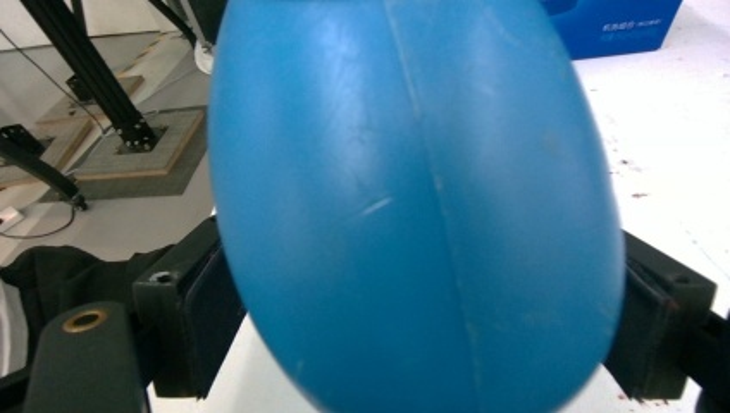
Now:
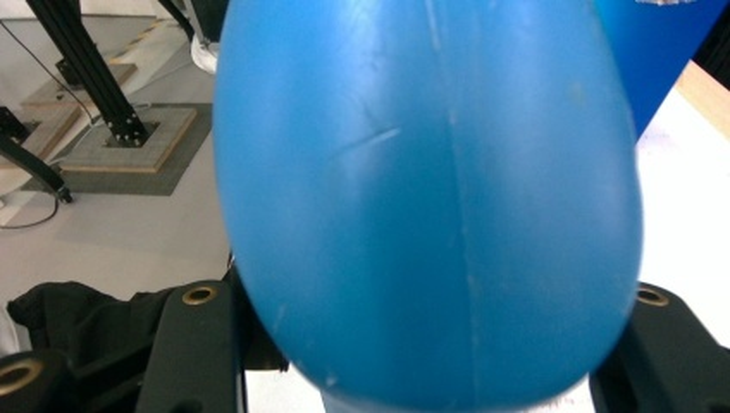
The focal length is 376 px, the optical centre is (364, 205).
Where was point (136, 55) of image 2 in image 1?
[143, 68]
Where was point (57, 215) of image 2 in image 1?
[74, 223]
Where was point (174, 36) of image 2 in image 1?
[178, 47]
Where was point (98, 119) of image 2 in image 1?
[109, 129]
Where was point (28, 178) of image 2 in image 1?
[45, 190]
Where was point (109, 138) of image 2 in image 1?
[120, 145]
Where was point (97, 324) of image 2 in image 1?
[89, 280]
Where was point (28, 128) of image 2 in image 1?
[43, 144]
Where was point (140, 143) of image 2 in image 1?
[150, 147]
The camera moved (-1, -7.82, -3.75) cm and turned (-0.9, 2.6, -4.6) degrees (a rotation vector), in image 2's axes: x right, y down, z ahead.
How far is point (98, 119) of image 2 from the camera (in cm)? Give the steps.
Same point in image 1: (109, 129)
Lens distortion: small
With the camera's turn undone = (109, 129) rotated by (0.9, -2.6, 4.6) degrees = (90, 99)
Parallax in y = 99 − 119 = -20 px
Pixels from centre = 99 − 205 = -106 px
Depth = (focal length × move down − pixels from centre × move ahead) ÷ parallax = (376 × (-7.82) − (-106) × (-3.75)) ÷ (-20) = (-2940.32 − 397.5) ÷ (-20) = -3337.82 ÷ (-20) = 166.9 cm
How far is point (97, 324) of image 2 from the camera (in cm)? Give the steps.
Same point in image 1: (89, 280)
Lens distortion: small
With the camera's turn undone = (89, 280) rotated by (0.9, -2.6, 4.6) degrees = (58, 253)
Parallax in y = 253 − 324 = -71 px
Pixels from centre = 253 − 205 = 48 px
Depth = (focal length × move down − pixels from centre × move ahead) ÷ parallax = (376 × (-7.82) − 48 × (-3.75)) ÷ (-71) = (-2940.32 − (-180)) ÷ (-71) = -2760.32 ÷ (-71) = 38.9 cm
